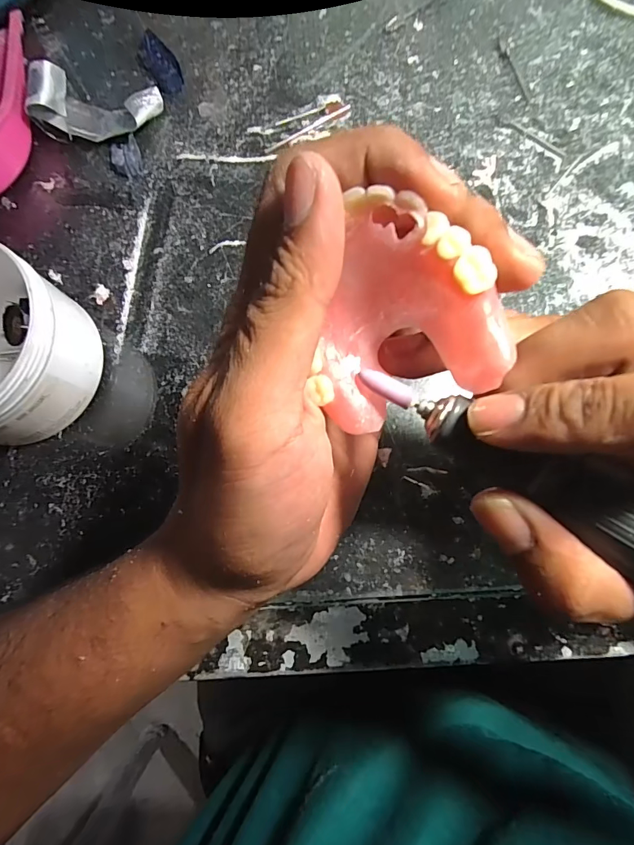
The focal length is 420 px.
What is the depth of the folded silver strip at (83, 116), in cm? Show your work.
Edges: (26, 80), (162, 113)
Actual size ≈ 8.4 cm
Size in the image = √((162 − 26)² + (113 − 80)²) = 140 px
Depth = focal length × actual size / size in the image = 420 × 8.4 / 140 = 25.2 cm
